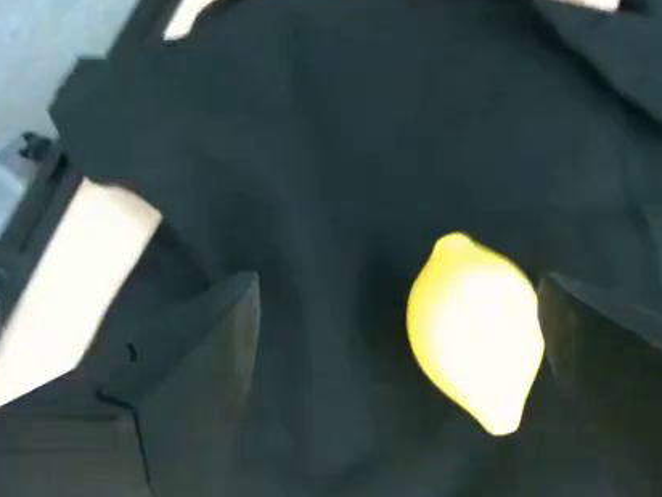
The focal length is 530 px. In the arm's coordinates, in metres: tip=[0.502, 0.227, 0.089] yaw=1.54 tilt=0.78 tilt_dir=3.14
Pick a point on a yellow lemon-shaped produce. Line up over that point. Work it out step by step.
Yellow lemon-shaped produce: at (476, 327)
Going straight down, the gripper lands at: (400, 352)
Gap right in the image ≈ 0.022 m
Gap up in the image ≈ 0.005 m
Image right, in the arm's axes = (cos(yaw), sin(yaw)) = (cos(1.54), sin(1.54)) = (0.031, 1.000)
Image up, in the arm's axes = (-sin(yaw), cos(yaw)) = (-1.000, 0.031)
Move = gap right × image right + gap up × image up = 0.022 × (0.031, 1.000) + 0.005 × (-1.000, 0.031) = (-0.004, 0.022) m
Target = tip + move = (0.502, 0.227) + (-0.004, 0.022) = (0.498, 0.249) m
Length of the move = √((-0.004)² + 0.022²) = 0.022 m
Lined up to begin with (within 0.02 m)? 0.022 ≥ 0.02, so no
